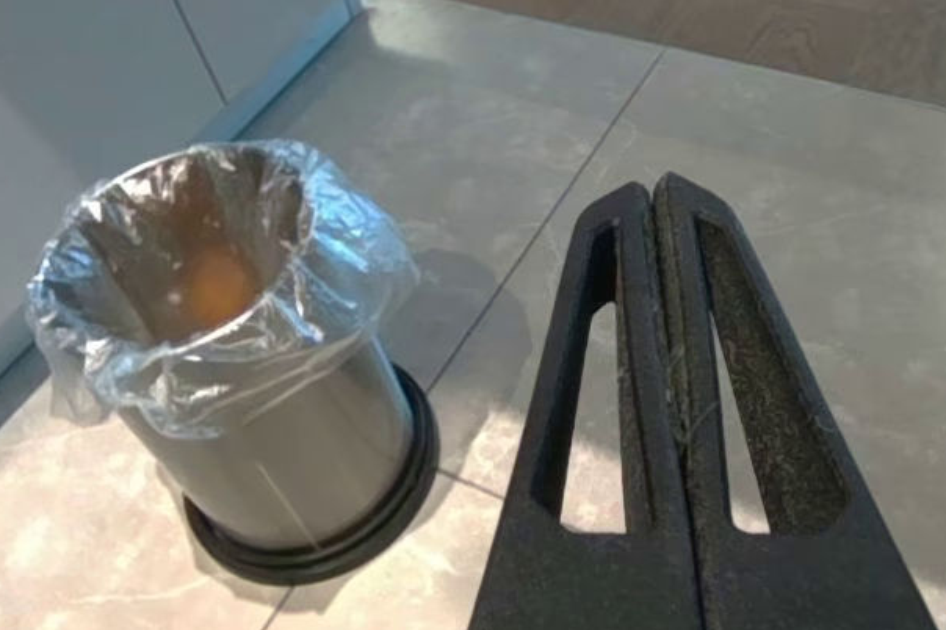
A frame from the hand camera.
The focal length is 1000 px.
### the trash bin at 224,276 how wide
My estimate is 0.230 meters.

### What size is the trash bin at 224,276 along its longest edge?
Estimated 0.357 meters.

